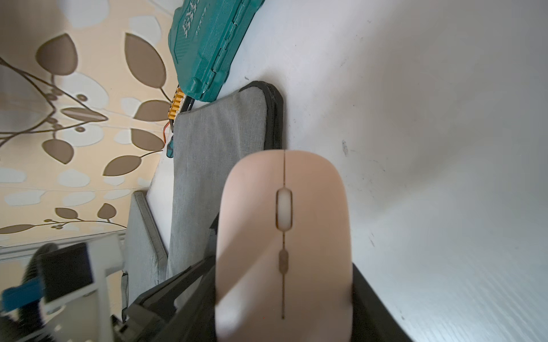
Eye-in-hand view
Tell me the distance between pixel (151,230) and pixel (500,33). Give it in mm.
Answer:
About 713 millimetres
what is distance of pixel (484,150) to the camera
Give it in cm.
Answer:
About 12.6 centimetres
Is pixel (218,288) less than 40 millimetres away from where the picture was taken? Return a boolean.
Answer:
False
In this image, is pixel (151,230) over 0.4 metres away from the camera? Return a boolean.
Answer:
True
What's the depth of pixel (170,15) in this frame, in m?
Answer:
About 0.402 metres
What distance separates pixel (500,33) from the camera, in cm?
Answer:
About 12.4 centimetres
